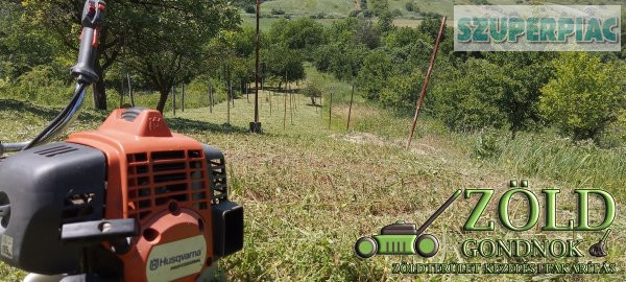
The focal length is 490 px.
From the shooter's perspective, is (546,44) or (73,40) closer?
(73,40)

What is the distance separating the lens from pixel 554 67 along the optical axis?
82.9ft

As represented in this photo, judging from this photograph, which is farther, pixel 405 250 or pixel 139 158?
pixel 405 250

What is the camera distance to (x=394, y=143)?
39.4ft

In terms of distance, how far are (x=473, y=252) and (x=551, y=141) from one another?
6385mm

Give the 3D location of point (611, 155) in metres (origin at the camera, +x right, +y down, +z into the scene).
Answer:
(5.03, 0.24, 8.21)

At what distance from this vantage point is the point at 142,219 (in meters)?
1.68

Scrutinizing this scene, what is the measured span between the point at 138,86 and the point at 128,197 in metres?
33.0

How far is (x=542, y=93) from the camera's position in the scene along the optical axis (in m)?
25.1

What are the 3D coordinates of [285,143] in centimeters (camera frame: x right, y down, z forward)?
(-52, 5, 921)

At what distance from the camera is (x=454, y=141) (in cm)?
1156

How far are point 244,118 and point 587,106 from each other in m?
16.9

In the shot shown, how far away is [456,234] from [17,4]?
47.8 ft

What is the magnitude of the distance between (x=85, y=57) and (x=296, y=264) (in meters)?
1.56

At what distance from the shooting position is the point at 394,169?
609cm

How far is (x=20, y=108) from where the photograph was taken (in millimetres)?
11258

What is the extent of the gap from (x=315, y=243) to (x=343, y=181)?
2161mm

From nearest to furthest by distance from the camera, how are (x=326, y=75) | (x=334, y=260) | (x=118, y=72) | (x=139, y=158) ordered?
(x=139, y=158), (x=334, y=260), (x=118, y=72), (x=326, y=75)

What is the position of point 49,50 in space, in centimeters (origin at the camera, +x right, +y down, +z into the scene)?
(-1573, -539, 2916)

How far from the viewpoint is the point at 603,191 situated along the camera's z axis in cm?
449

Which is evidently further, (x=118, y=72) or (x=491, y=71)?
(x=491, y=71)

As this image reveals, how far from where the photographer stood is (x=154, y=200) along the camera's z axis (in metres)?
1.72

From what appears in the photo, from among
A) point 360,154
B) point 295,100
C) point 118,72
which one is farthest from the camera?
point 295,100
